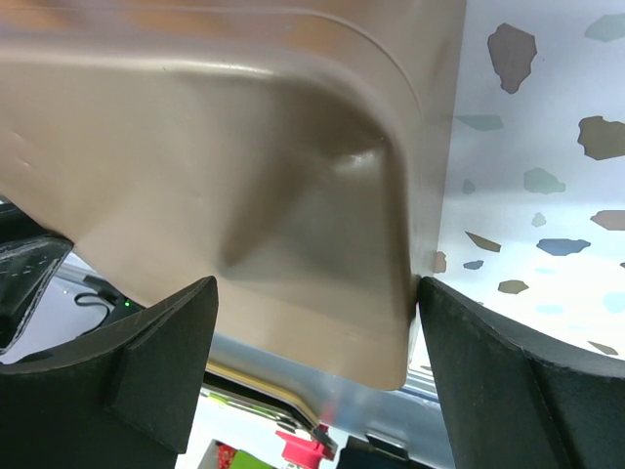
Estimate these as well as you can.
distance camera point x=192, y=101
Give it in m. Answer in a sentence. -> The estimated depth of point x=192, y=101 from the camera is 0.087 m.
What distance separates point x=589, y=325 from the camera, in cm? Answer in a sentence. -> Relative to the camera, point x=589, y=325 sits at a depth of 19.8 cm.
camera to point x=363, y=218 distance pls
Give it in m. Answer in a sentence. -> Relative to the camera, point x=363, y=218 sits at a depth of 0.095 m.
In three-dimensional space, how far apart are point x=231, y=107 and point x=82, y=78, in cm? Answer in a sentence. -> Taking depth into account, point x=231, y=107 and point x=82, y=78 are 4.6 cm apart.
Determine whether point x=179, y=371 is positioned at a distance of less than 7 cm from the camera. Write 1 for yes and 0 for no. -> 0
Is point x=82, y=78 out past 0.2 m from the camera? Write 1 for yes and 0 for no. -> 0
